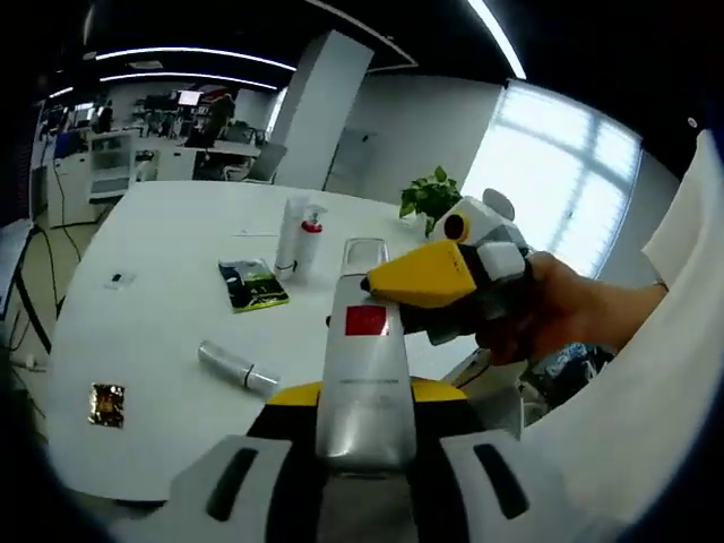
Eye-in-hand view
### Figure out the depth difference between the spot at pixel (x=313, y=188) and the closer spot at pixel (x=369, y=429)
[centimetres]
303.7 centimetres

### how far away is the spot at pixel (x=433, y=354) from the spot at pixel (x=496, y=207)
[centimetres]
35.6 centimetres

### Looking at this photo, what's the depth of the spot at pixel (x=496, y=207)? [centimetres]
19.1 centimetres

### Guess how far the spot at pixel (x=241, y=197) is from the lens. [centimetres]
84.7 centimetres

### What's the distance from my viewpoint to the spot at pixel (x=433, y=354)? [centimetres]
46.1 centimetres

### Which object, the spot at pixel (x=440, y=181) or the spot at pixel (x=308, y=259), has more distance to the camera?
The spot at pixel (x=440, y=181)

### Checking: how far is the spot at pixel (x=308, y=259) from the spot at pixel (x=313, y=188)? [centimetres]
288.9 centimetres

